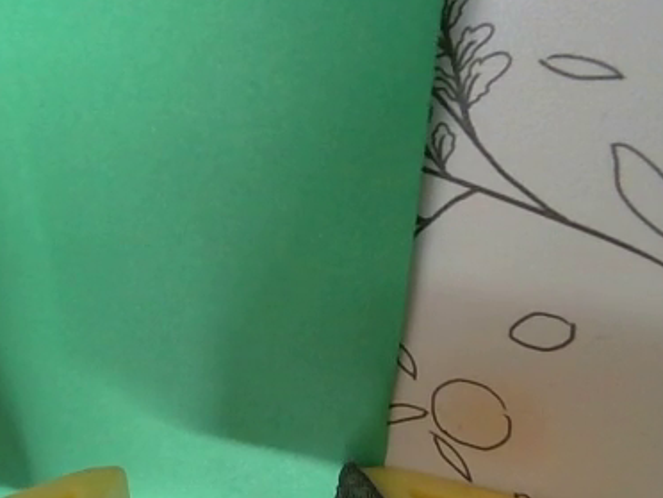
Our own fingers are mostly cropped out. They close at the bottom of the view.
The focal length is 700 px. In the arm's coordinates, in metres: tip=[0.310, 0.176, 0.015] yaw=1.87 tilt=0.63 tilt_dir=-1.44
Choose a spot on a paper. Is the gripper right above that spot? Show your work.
Paper: pixel (143, 124)
Where the gripper would land: (264, 478)
Offset right in the picture ≈ -0.017 m
Offset up in the picture ≈ 0.048 m
Picture right, in the arm's axes = (cos(yaw), sin(yaw)) = (cos(1.87), sin(1.87)) = (-0.295, 0.956)
Picture up, in the arm's axes = (-sin(yaw), cos(yaw)) = (-0.956, -0.295)
Move = offset right * picture right + offset up * picture up = -0.017 * (-0.295, 0.956) + 0.048 * (-0.956, -0.295) = (-0.041, -0.030) m
Goal = tip + move = (0.310, 0.176) + (-0.041, -0.030) = (0.269, 0.146) m
Distance to move = sqrt((-0.041)^2 + (-0.030)^2) = 0.051 m
Lined up (within 0.02 m)? 0.051 >= 0.02, so no
